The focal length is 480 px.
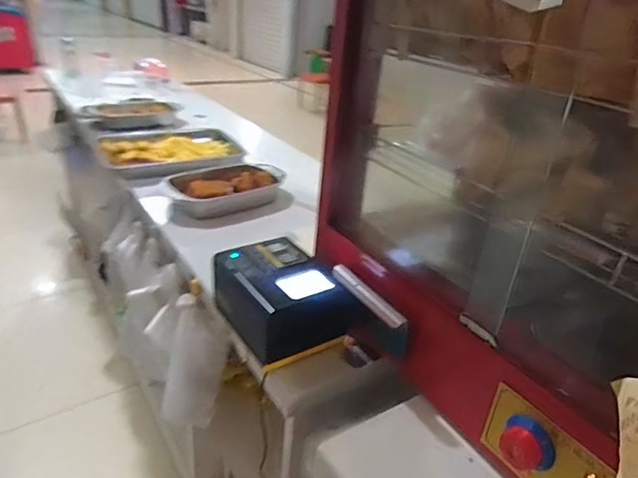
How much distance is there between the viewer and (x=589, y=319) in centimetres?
60.1

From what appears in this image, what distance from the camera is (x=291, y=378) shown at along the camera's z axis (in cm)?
69.0

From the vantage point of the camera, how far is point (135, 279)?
113.3 centimetres

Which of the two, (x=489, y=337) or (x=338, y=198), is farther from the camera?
(x=338, y=198)

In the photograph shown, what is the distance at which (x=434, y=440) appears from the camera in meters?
0.58

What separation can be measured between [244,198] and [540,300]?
743mm

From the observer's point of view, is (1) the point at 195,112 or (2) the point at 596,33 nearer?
(2) the point at 596,33

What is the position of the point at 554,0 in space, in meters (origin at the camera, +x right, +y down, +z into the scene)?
(0.148, -0.150, 0.301)

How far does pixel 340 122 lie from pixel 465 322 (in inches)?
13.15

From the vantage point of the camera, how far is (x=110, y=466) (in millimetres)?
1843

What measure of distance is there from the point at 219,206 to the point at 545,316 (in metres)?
0.76

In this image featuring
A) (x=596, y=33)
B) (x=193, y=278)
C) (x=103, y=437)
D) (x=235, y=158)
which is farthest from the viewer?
(x=103, y=437)

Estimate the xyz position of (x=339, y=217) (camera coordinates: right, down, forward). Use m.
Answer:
(0.033, -0.034, 0.752)

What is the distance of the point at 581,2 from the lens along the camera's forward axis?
39.6cm

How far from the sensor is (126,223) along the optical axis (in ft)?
4.13

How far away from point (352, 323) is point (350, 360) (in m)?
0.11

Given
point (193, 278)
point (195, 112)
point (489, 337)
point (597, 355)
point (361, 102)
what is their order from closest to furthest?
point (489, 337), point (597, 355), point (361, 102), point (193, 278), point (195, 112)

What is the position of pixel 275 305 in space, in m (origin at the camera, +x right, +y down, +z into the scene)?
(-0.058, 0.088, 0.635)

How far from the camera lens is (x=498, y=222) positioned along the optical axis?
0.51 m

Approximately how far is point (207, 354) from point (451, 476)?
535mm

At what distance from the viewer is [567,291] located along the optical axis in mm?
616

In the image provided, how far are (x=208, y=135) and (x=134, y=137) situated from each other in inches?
9.48

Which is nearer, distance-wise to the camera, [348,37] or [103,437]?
[348,37]
